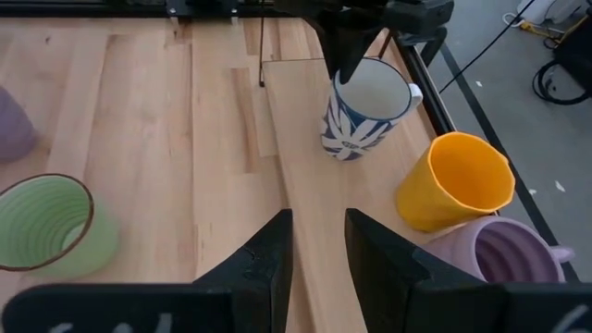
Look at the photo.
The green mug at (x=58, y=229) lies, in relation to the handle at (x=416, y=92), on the left side of it in the image.
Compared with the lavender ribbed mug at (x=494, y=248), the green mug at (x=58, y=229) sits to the left in the photo.
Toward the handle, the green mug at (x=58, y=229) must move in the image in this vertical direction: up.
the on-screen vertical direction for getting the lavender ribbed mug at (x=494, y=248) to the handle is up
